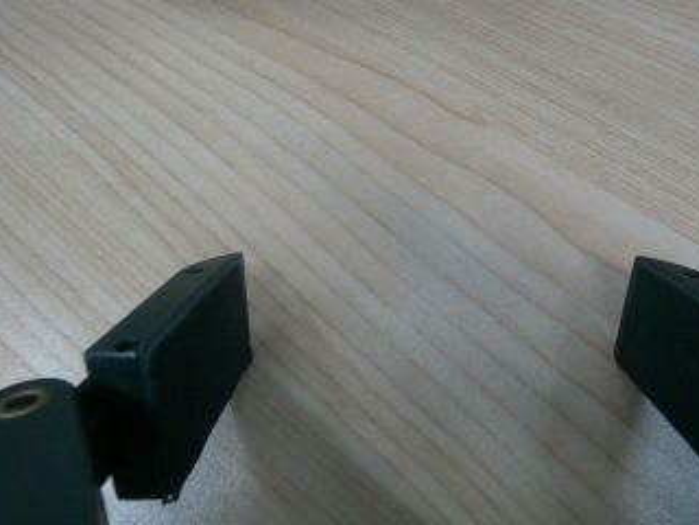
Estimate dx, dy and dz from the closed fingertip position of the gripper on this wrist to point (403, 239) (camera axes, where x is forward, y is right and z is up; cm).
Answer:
(0.4, -0.4, 1.2)

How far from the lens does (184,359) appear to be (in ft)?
0.210

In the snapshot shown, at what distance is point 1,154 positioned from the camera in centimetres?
13.5

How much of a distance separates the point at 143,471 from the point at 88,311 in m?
0.063

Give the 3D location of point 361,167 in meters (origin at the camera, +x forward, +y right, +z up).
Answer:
(0.126, 0.003, 0.025)

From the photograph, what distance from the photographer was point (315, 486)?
9.1cm

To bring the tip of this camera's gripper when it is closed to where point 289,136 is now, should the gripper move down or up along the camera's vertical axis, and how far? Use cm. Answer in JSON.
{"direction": "up", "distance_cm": 4.1}

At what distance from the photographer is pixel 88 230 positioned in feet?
0.398

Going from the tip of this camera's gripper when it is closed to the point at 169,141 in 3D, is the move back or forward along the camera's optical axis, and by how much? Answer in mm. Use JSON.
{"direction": "forward", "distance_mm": 23}

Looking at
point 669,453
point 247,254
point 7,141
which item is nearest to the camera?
point 669,453

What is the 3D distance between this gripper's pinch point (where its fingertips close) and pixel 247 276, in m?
0.041

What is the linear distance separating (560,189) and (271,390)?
8.6cm

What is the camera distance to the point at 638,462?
0.089 meters

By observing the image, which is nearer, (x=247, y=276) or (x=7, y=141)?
(x=247, y=276)

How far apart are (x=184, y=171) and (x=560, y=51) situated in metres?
0.118

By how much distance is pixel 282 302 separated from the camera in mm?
109

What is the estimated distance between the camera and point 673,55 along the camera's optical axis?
0.457ft

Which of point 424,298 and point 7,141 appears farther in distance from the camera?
point 7,141

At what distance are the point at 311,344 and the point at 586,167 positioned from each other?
0.085m

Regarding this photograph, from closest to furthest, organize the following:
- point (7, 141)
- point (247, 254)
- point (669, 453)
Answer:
1. point (669, 453)
2. point (247, 254)
3. point (7, 141)

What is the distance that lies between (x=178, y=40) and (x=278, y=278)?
0.093m

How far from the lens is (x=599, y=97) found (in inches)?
5.24

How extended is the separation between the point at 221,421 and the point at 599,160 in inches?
4.45

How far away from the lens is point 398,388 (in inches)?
3.87

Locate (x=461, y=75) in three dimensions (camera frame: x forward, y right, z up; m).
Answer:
(0.140, 0.034, 0.056)

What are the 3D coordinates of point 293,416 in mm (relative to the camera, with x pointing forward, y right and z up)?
(97, -11, -31)

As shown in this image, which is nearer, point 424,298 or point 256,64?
point 424,298
